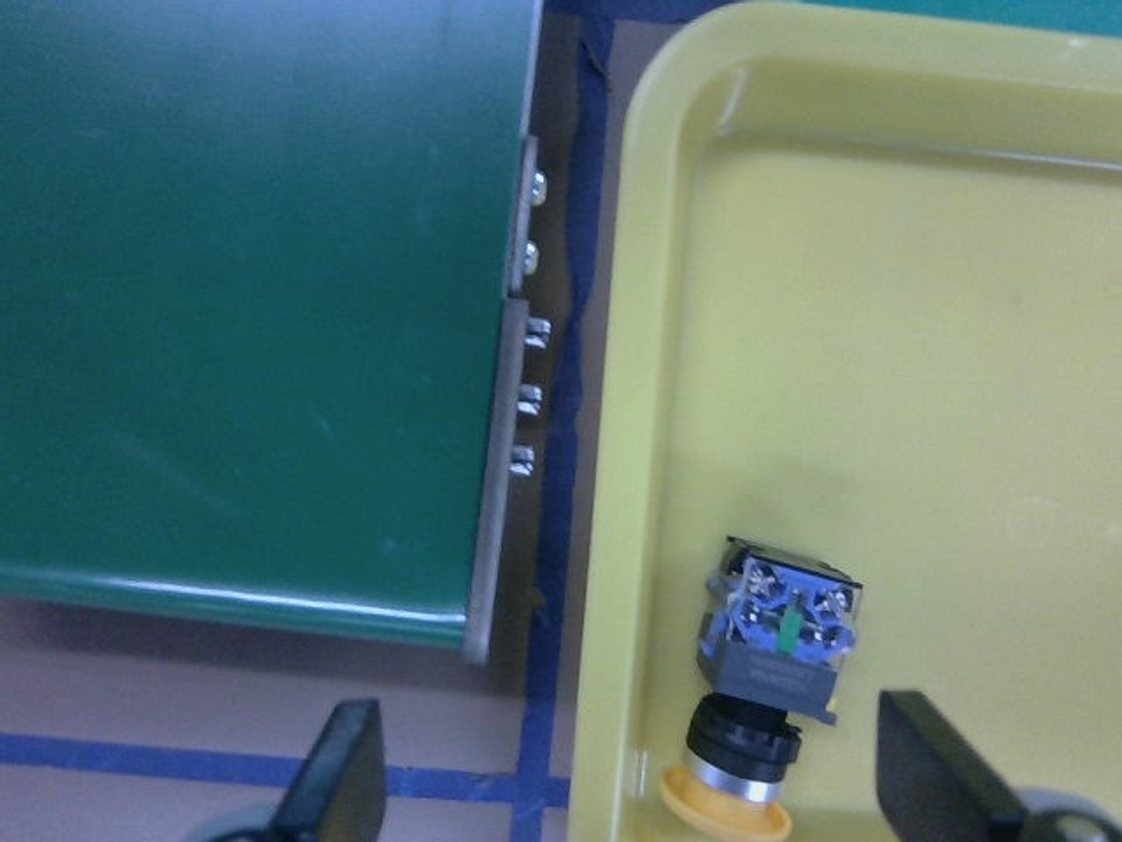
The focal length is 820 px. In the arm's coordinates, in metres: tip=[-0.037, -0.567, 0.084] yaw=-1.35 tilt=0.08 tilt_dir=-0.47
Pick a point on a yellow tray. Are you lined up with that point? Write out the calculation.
Yellow tray: at (866, 328)
Going straight down, the gripper lands at: (597, 621)
Error right in the picture ≈ 0.084 m
Error up in the picture ≈ 0.078 m
Picture right, in the arm's axes = (cos(yaw), sin(yaw)) = (cos(-1.35), sin(-1.35)) = (0.219, -0.976)
Picture up, in the arm's axes = (-sin(yaw), cos(yaw)) = (0.976, 0.219)
Move = error right · picture right + error up · picture up = 0.084 · (0.219, -0.976) + 0.078 · (0.976, 0.219) = (0.095, -0.065) m
New position = tip + move = (-0.037, -0.567) + (0.095, -0.065) = (0.058, -0.632) m
Length of the move = √(0.095² + (-0.065)²) = 0.115 m
Lined up (within 0.02 m)? 0.115 ≥ 0.02, so no
